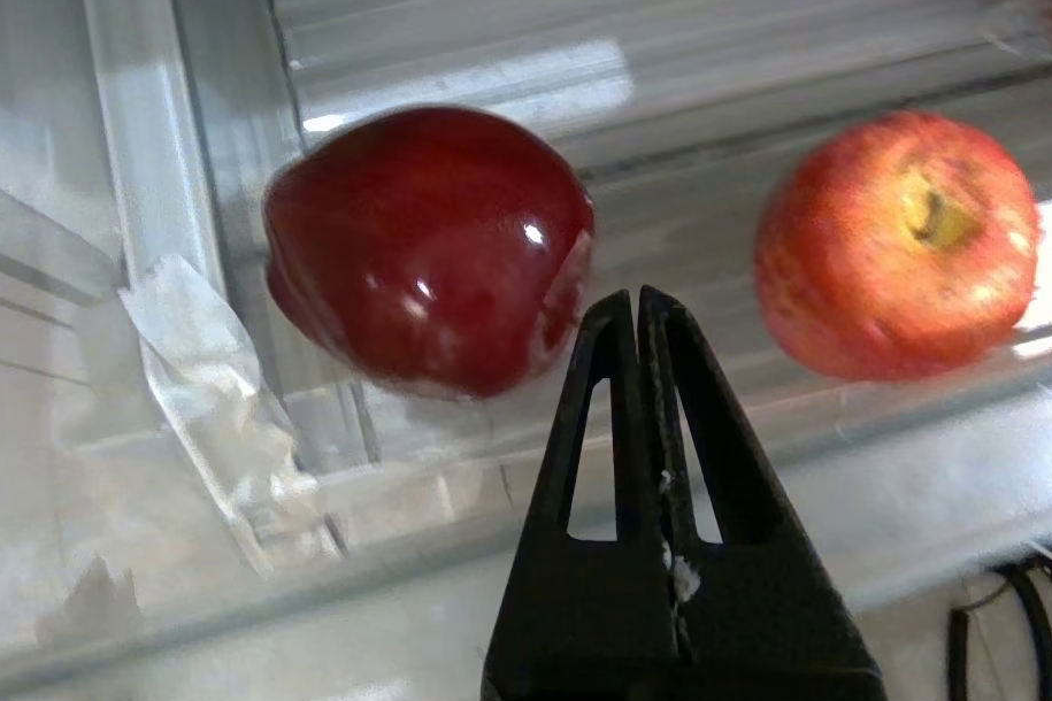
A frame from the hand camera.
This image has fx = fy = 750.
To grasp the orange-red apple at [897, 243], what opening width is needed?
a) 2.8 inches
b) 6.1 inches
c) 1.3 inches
a)
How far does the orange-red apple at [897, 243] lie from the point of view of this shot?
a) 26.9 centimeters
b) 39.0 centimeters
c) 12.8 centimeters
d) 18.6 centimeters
d)
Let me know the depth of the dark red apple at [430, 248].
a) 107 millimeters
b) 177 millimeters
b)
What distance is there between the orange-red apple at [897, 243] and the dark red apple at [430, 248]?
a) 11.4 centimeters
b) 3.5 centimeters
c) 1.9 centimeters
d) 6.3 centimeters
a)
